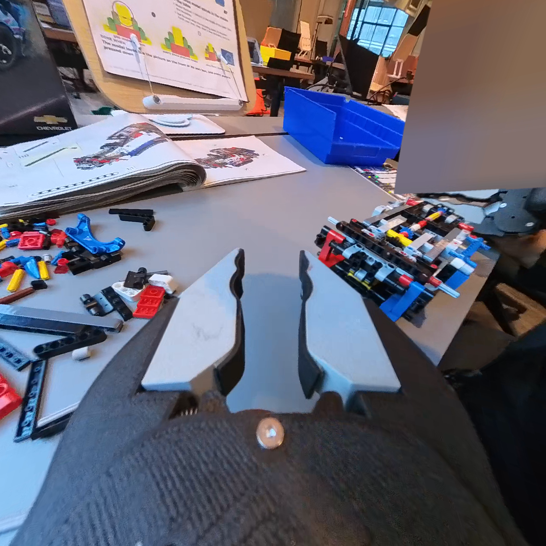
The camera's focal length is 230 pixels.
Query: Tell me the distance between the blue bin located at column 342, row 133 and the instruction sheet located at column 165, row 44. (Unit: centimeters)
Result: 52.6
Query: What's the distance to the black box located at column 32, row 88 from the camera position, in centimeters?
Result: 35.6
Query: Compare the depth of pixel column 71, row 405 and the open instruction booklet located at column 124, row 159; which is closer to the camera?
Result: pixel column 71, row 405
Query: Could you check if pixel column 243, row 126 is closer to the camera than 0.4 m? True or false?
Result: false
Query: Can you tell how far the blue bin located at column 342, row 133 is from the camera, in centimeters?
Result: 73.0
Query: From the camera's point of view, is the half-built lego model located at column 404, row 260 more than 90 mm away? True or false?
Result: true
